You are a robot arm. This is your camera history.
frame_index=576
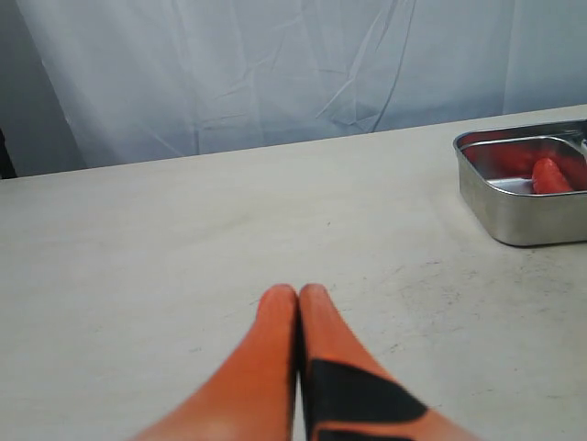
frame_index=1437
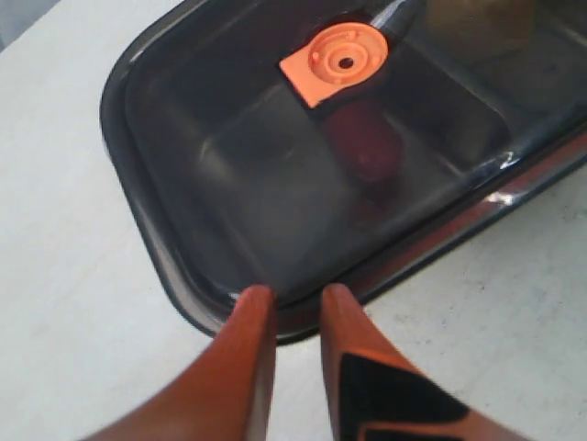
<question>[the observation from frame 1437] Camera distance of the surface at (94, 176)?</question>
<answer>It's roughly 10.8 in from the lens.</answer>
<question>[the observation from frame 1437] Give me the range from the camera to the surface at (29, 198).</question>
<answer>The surface at (29, 198) sits about 11.1 in away.</answer>
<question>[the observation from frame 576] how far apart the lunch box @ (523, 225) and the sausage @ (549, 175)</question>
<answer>~5.0 in</answer>
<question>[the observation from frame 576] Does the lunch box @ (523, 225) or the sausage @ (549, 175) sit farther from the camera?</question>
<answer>Looks like the sausage.</answer>
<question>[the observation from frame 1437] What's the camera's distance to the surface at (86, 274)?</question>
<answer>9.7 in, roughly.</answer>
